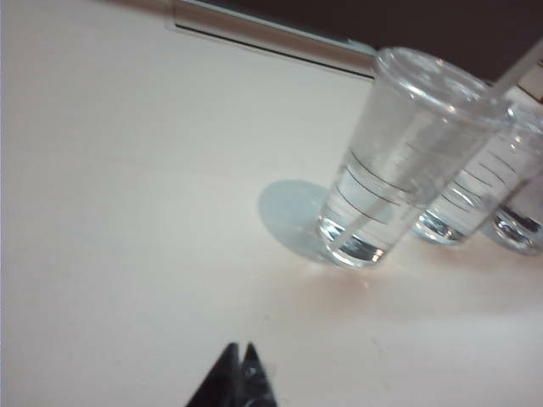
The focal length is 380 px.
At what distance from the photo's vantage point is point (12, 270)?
21.7 cm

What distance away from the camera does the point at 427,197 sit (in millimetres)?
267

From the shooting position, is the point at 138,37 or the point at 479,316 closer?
the point at 479,316

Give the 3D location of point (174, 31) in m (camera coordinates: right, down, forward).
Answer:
(-0.151, -0.250, 0.560)

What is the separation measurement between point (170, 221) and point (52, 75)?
216 mm

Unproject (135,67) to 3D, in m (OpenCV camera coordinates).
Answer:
(-0.163, -0.156, 0.441)

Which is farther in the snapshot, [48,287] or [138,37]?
[138,37]

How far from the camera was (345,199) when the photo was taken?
28.8 cm

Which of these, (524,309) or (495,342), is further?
(524,309)

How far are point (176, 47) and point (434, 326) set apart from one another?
1.498 feet

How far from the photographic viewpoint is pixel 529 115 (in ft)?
1.121

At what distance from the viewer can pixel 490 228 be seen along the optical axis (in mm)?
429

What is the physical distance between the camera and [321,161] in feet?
1.379

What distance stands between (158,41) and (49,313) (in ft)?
1.373

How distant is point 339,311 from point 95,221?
179 mm

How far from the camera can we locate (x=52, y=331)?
0.199 metres

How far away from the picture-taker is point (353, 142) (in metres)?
0.274
